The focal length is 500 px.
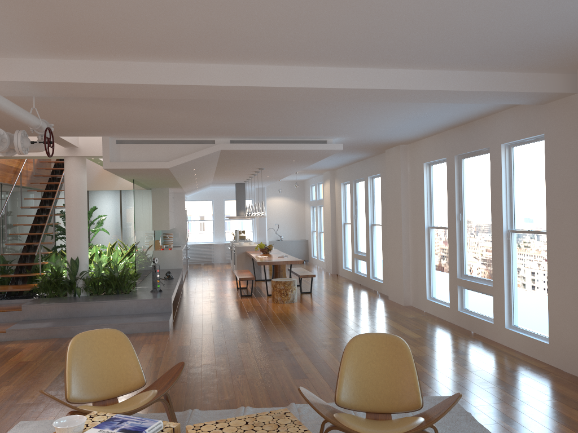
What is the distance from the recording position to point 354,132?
6975 mm

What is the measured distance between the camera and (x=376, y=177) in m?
10.3

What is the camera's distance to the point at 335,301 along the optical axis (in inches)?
352

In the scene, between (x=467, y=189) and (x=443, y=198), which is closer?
(x=467, y=189)

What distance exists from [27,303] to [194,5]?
19.7 feet

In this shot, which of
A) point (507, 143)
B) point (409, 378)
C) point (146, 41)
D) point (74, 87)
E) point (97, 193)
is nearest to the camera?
point (409, 378)

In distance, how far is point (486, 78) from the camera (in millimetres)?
4416

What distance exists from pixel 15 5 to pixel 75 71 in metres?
1.00

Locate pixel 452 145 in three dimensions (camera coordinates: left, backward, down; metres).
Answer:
(-2.25, -6.90, -0.98)

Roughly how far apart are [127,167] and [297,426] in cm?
527

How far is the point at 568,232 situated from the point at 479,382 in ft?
5.43

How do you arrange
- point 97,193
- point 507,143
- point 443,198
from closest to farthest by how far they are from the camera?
point 507,143 → point 443,198 → point 97,193

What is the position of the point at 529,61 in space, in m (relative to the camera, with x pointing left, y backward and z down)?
(-2.00, -4.15, -1.28)

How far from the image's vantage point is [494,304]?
235 inches

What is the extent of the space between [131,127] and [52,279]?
331cm

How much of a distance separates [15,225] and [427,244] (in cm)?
727

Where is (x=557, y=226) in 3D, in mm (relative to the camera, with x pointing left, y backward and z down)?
(-2623, -4891, 97)

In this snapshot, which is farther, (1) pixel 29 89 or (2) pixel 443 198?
(2) pixel 443 198

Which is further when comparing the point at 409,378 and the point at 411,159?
the point at 411,159

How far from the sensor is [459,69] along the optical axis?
4317 mm

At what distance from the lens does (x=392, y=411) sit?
3199 millimetres

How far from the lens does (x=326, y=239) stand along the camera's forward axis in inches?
534

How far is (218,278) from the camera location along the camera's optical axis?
1276 centimetres
